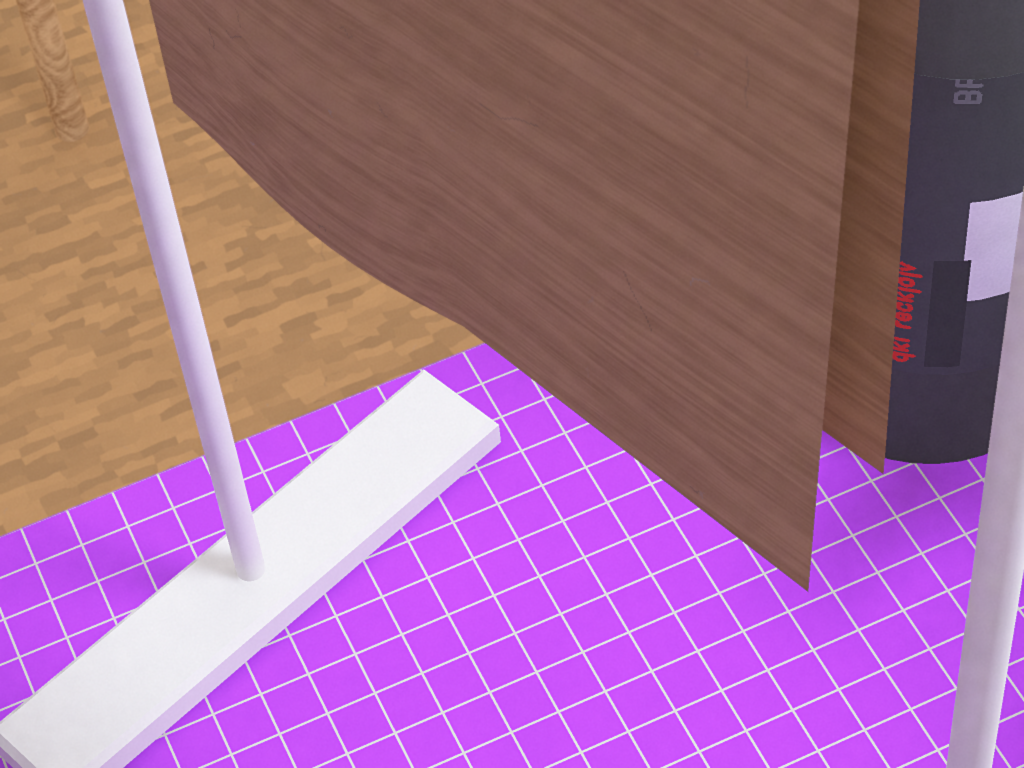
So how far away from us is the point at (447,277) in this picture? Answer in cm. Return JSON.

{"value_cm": 46.5}

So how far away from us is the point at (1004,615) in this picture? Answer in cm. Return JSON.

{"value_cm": 41.1}

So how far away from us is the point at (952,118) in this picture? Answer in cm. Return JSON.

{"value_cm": 60.2}

